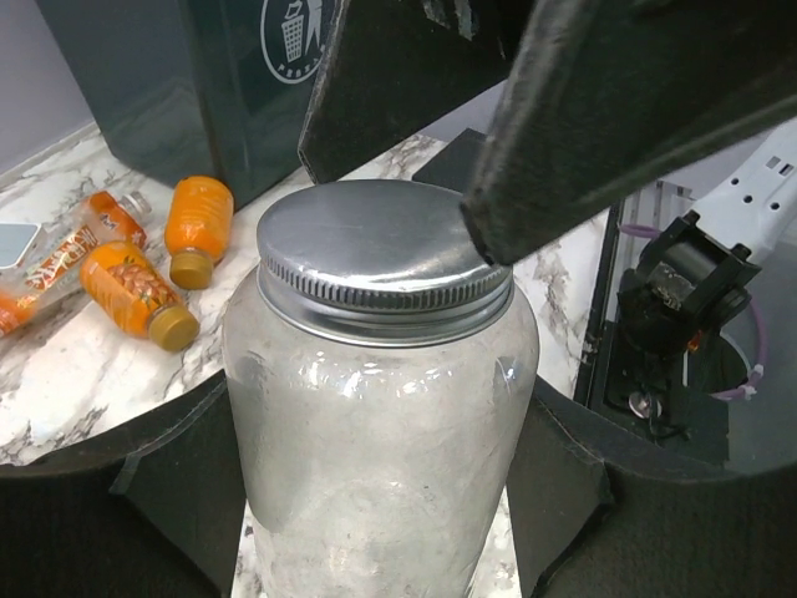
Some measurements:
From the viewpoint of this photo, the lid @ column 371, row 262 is 3 inches away.
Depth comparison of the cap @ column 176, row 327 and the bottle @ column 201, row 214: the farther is the bottle.
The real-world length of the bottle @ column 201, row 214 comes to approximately 5 inches.
